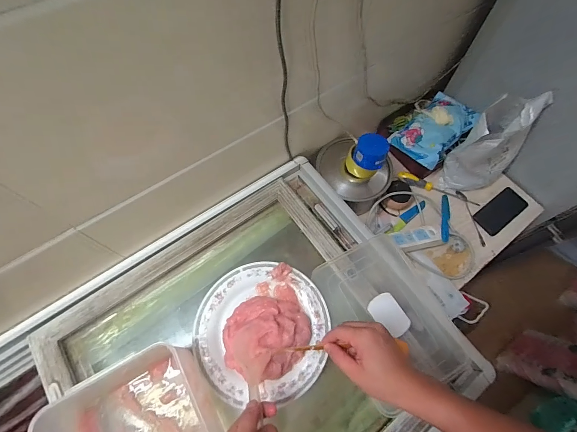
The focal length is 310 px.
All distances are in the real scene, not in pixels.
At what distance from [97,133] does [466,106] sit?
0.985 metres

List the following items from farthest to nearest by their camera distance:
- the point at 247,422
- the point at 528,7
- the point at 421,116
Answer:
the point at 421,116, the point at 528,7, the point at 247,422

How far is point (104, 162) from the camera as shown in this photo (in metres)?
0.482

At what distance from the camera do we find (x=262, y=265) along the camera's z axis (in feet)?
2.080

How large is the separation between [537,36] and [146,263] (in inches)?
40.07

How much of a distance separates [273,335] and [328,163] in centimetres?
44.4

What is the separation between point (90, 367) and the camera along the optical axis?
59.8 cm

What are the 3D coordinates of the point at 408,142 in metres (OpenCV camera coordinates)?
(0.342, -0.210, 0.846)

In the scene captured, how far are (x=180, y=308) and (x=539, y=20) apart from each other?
1.009 m

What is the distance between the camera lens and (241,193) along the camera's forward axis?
72.8 cm

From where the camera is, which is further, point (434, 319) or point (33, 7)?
point (434, 319)

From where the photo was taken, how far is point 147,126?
495 millimetres

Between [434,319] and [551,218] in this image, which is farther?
[551,218]

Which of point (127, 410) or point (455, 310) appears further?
point (455, 310)

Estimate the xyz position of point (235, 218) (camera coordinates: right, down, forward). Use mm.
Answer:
(-117, 5, 694)

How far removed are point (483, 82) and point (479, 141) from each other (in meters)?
0.336

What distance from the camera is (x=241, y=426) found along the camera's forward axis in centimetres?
39.8

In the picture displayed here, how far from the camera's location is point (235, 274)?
0.627 metres

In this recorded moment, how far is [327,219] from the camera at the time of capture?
2.338 ft

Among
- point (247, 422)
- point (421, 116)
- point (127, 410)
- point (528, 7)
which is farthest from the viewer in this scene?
point (421, 116)

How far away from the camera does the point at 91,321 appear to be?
0.620 meters

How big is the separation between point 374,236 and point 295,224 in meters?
0.178

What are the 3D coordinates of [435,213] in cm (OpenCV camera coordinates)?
(41.3, -0.7, 83.9)
